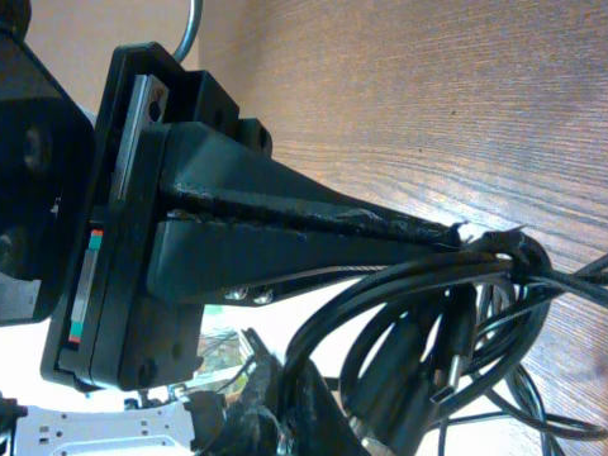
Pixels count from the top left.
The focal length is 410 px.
The depth of point (x=110, y=171) is 4 inches.
The depth of point (x=164, y=32) is 35 inches.
The depth of point (x=107, y=34) is 33 inches.
